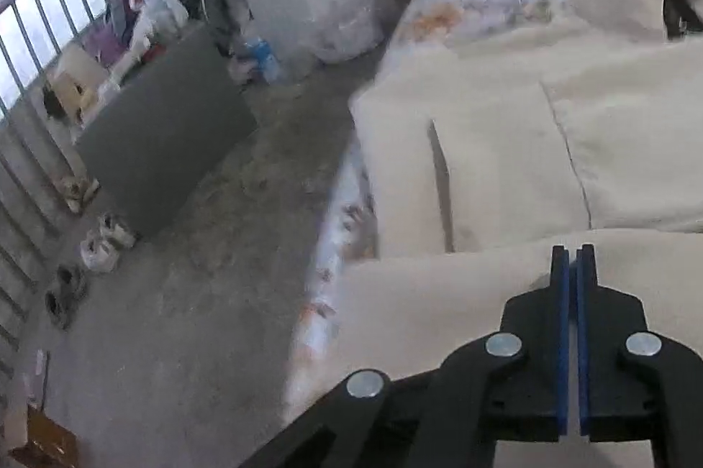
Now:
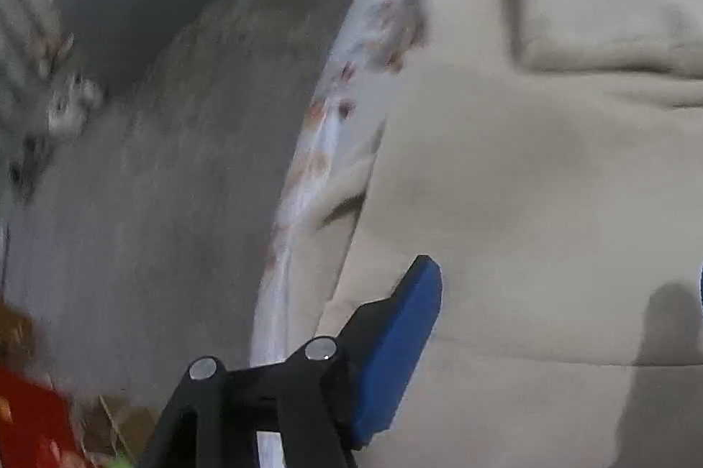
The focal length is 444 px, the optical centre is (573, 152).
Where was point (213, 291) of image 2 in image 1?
[256, 427]
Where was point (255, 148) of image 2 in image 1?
[284, 294]
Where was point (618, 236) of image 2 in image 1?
hidden
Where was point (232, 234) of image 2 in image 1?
[270, 375]
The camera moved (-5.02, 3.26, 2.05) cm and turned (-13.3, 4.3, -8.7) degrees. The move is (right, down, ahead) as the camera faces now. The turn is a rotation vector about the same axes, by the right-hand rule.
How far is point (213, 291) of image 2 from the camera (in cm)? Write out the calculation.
Match in image 1: (256, 427)
Lens distortion: too large to triangulate
Depth by eye ≈ 53.7 cm
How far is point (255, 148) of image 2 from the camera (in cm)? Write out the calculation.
Match in image 1: (284, 294)
Lens distortion: too large to triangulate
Depth by eye ≈ 69.3 cm
